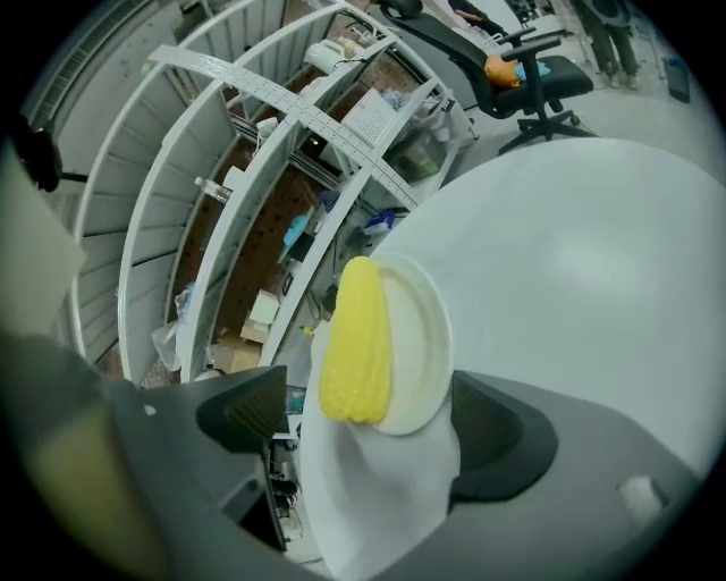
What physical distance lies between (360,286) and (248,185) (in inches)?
28.69

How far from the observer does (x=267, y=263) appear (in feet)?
4.033

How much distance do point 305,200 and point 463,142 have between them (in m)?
1.359

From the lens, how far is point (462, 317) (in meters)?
0.103

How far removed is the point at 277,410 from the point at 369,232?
48.04 inches

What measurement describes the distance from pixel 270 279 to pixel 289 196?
66.4cm

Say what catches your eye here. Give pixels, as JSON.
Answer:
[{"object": "office chair", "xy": [564, 78]}, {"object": "plate", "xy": [422, 339]}]

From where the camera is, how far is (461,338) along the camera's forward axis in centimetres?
9.7

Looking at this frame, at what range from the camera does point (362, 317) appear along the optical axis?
12.3 cm

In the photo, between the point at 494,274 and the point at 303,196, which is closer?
the point at 494,274

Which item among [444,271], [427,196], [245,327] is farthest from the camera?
[427,196]

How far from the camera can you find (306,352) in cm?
133.5

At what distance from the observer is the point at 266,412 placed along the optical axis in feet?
0.200

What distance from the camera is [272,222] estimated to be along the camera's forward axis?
1.160m

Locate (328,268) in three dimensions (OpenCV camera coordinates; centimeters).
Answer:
(-29.6, -16.2, 136.0)

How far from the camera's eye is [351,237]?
49.91 inches

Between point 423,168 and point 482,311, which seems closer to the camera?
point 482,311

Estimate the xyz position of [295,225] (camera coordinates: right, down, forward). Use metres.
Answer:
(-0.353, -0.321, 0.809)
